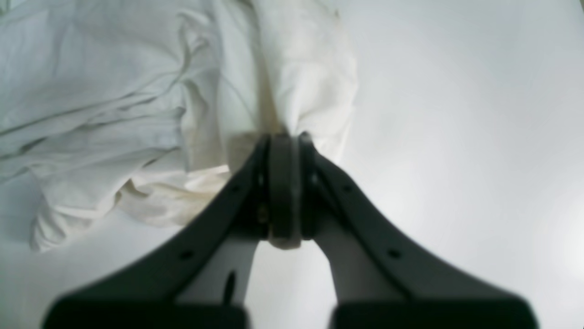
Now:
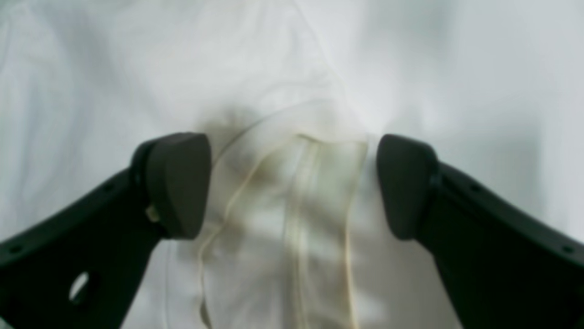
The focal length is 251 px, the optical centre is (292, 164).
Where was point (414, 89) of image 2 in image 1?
out of view
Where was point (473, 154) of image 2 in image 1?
[372, 15]
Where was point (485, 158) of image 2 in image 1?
[376, 17]
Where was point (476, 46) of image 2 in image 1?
out of view
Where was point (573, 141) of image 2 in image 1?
[411, 15]
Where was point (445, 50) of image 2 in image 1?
out of view
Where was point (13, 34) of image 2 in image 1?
out of view
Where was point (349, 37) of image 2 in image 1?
out of view
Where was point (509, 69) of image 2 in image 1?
out of view
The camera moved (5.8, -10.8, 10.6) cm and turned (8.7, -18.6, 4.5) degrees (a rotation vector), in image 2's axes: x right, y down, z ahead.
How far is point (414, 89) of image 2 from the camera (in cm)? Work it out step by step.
Match in image 1: out of view, so can't triangulate
Depth by eye ≈ 12.2 cm
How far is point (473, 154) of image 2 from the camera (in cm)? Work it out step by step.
Match in image 1: (372, 15)
Lens distortion: small
Without the rotation = (372, 15) rotated by (-8.7, 18.6, -4.5) degrees = (452, 34)
Disparity in y = 34 − 154 = -120 px
Pixels from centre = 34 − 164 = -130 px
Depth = (focal length × move down − pixels from centre × move ahead) / disparity = (251 × (-10.8) − (-130) × 10.6) / (-120) = (-2710.8 − (-1378)) / (-120) = -1332.8 / (-120) = 11.1 cm
